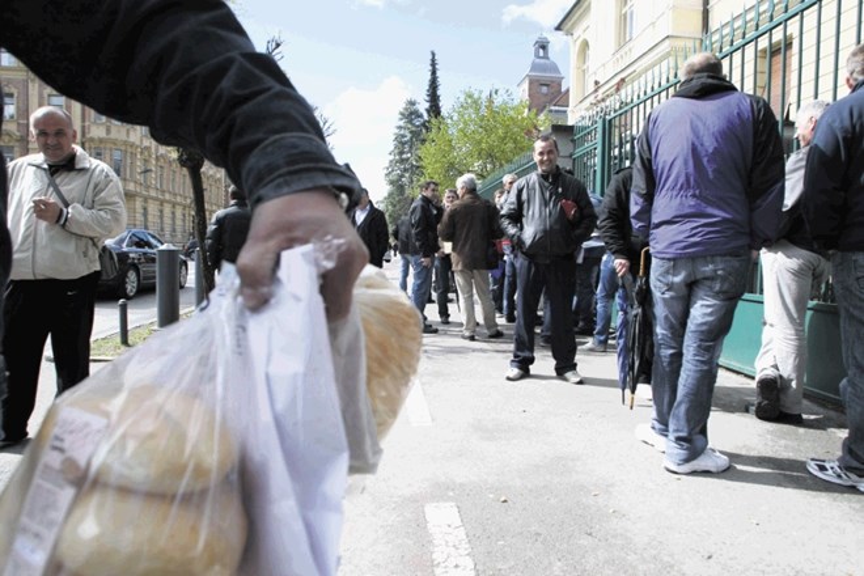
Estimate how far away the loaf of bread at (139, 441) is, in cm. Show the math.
Endpoints: (51, 431), (235, 450)
Real size ≈ 22.1 cm
Size in pixels = √((235 − 51)² + (450 − 431)²) = 185 px
Focal length ≈ 680 px
Depth = focal length × real size / size in pixels = 680 × 22.1 / 185 = 81.2 cm
